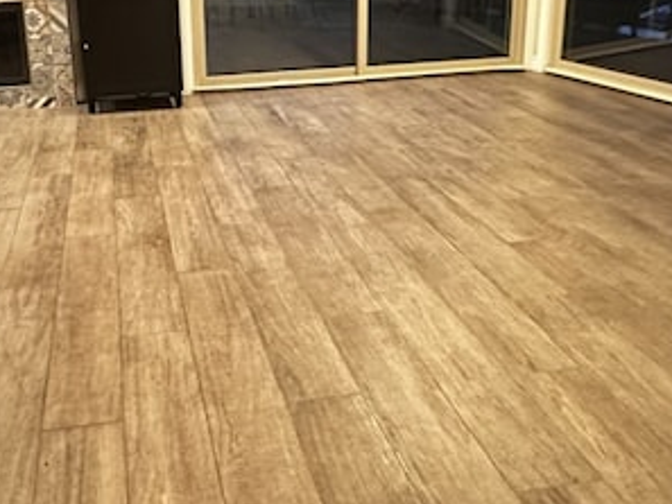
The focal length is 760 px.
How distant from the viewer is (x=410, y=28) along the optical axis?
19.8 ft

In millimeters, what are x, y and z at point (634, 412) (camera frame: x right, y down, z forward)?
(735, 387, 2119)

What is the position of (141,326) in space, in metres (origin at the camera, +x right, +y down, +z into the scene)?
(-0.62, 0.23, 2.38)

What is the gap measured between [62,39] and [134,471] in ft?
12.5

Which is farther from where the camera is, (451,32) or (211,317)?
(451,32)

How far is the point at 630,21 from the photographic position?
221 inches

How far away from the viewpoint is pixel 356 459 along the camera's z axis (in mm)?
1891

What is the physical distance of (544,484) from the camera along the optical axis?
1.86 m

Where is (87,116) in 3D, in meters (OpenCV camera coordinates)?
(-1.63, -0.88, 4.71)

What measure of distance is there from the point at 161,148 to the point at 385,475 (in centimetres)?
271

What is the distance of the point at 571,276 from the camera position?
2.79 metres

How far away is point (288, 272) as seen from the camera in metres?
2.74

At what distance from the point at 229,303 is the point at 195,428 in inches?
24.9

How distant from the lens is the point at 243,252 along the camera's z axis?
2.88 m

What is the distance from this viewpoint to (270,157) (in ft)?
13.0

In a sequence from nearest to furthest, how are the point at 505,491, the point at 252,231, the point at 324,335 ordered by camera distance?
1. the point at 505,491
2. the point at 324,335
3. the point at 252,231

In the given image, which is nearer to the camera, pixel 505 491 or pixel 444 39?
pixel 505 491

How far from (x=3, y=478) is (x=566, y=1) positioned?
526 cm

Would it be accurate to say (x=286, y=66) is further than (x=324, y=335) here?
Yes

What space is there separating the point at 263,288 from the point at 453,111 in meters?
2.64

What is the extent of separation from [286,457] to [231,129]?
9.39ft

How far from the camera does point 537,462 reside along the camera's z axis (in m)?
1.93

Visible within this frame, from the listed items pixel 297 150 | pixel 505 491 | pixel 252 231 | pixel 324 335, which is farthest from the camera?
pixel 297 150
